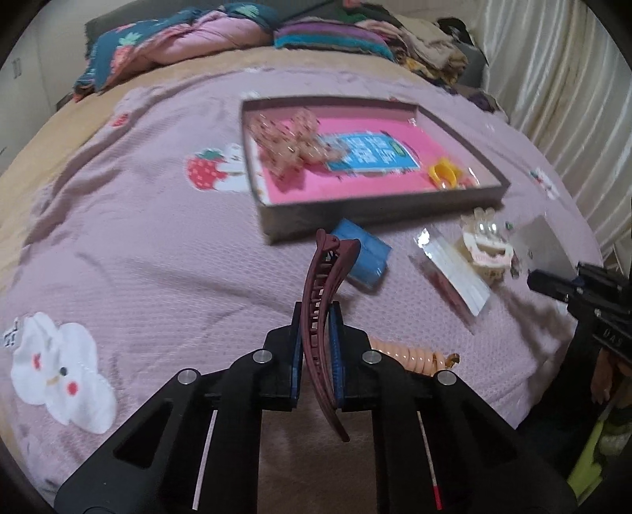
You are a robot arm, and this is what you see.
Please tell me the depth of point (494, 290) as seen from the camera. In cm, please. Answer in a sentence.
Measured from the camera, point (494, 290) is 18.0cm away.

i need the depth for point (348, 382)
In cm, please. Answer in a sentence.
The range from the camera to point (348, 382) is 6.9cm.

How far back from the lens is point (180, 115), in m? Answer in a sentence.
The distance from the camera to point (180, 115) is 0.290m.

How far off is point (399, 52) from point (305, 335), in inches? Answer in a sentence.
Taking depth into account, point (305, 335) and point (399, 52) are 71.3in apart.

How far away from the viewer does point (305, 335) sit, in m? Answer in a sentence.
Point (305, 335) lies at roughly 0.090m from the camera.

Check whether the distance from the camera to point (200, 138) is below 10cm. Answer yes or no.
no

